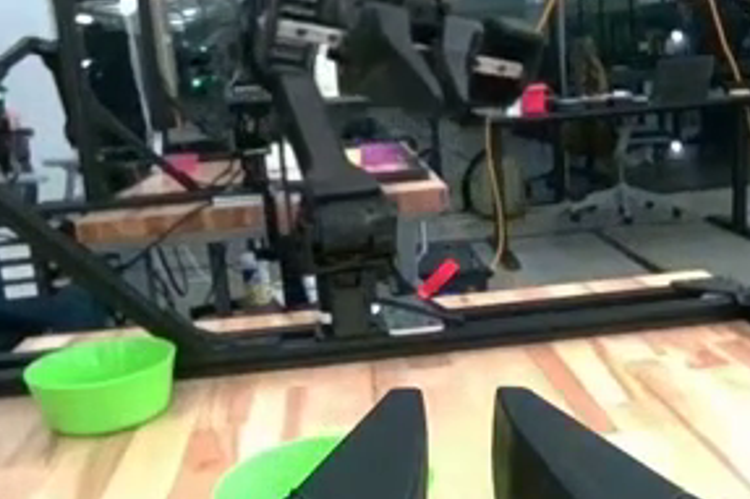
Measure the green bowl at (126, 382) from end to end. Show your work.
True size ≈ 10.3 cm
Edge pixels: (33, 393), (171, 381)
Apparent size = √((171 - 33)² + (393 - 381)²) = 139 px
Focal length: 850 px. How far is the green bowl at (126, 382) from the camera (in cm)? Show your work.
Depth = focal length × true size / apparent size = 850 × 10.3 / 139 = 63.0 cm
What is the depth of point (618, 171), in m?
4.214
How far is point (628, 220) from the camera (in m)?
4.362
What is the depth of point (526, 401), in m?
0.101
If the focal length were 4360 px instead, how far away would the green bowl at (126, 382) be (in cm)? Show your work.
Depth = focal length × true size / apparent size = 4360 × 10.3 / 139 = 323.1 cm
